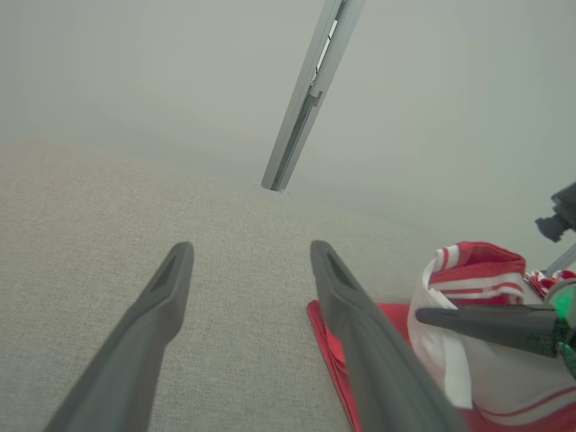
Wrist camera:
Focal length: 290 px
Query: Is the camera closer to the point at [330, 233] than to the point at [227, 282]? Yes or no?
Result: No
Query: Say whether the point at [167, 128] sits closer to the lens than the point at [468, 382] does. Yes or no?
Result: No
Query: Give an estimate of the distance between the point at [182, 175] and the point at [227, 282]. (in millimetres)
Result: 238
